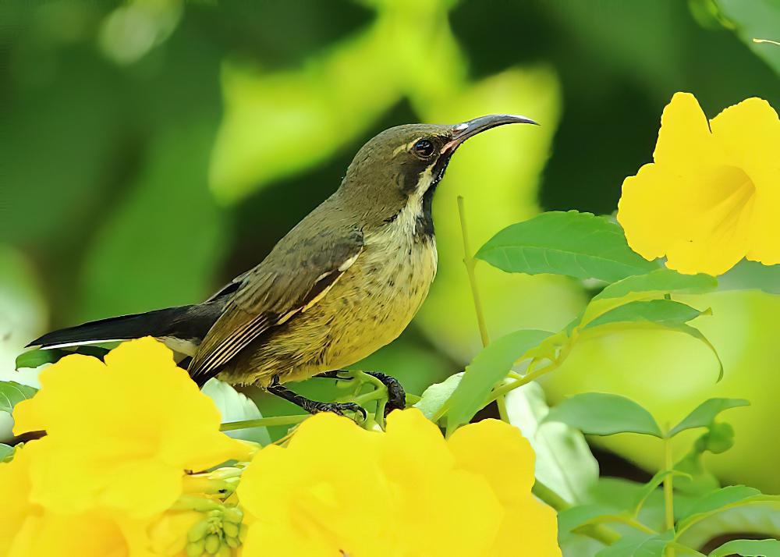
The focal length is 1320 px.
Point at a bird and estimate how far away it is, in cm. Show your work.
Location: (320, 278)
Edges: (43, 348), (534, 122)
Size in the image = √((534 - 43)² + (348 - 122)²) = 541 px
Real size ≈ 12.5 cm
Depth = focal length × real size / size in the image = 1320 × 12.5 / 541 = 30.5 cm
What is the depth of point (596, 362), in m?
0.369
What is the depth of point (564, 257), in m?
0.202
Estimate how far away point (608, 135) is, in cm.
40.5
